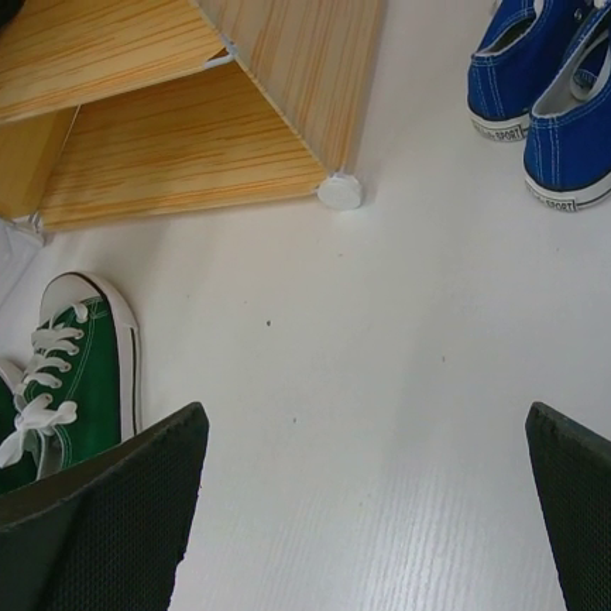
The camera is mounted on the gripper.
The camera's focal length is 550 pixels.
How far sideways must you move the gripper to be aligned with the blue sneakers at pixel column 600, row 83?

0.146 metres to the right or so.

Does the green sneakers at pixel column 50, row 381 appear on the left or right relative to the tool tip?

Left, as far as I can tell.

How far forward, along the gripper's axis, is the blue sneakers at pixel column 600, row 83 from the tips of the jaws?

I'd say 0.261 metres.

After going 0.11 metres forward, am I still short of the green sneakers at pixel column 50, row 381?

yes

